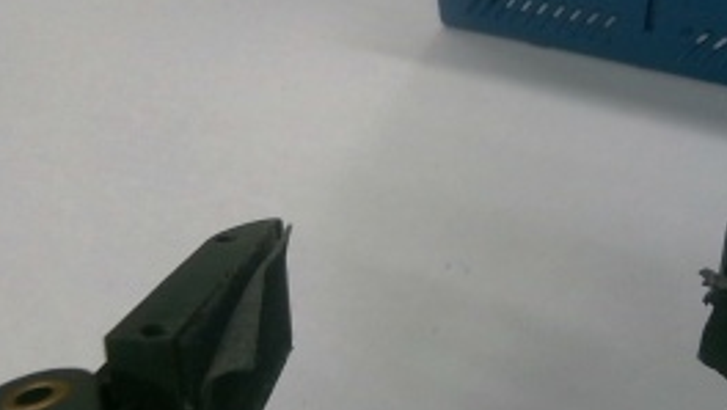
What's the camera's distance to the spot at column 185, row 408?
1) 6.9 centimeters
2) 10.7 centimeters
1) 6.9 centimeters

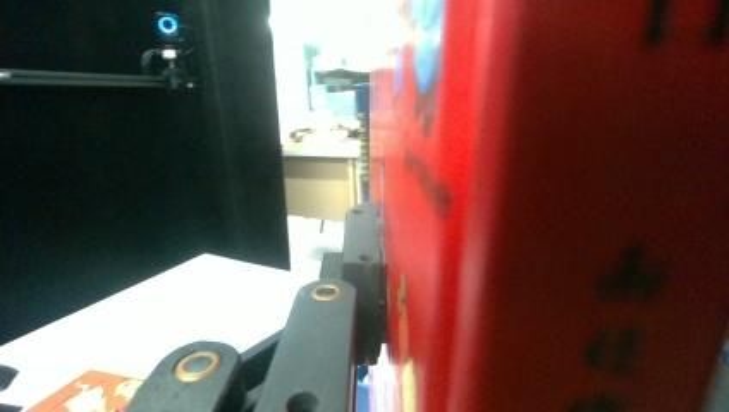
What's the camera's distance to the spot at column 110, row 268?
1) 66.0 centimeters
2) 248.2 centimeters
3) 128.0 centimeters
3) 128.0 centimeters

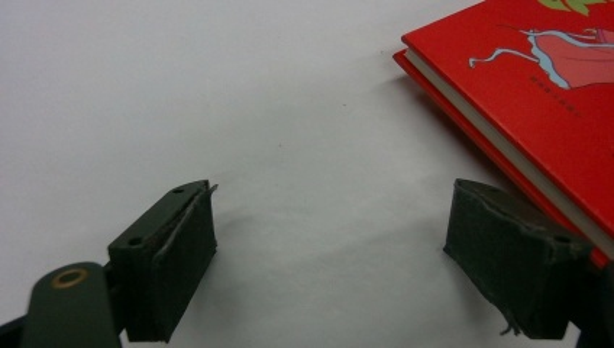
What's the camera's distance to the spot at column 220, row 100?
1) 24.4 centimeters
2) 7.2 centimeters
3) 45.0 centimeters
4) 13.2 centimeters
4) 13.2 centimeters

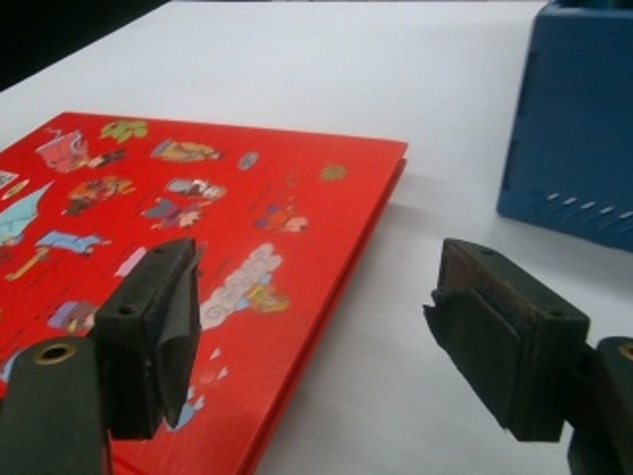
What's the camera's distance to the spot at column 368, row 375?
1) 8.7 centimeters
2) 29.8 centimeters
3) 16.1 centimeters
3) 16.1 centimeters

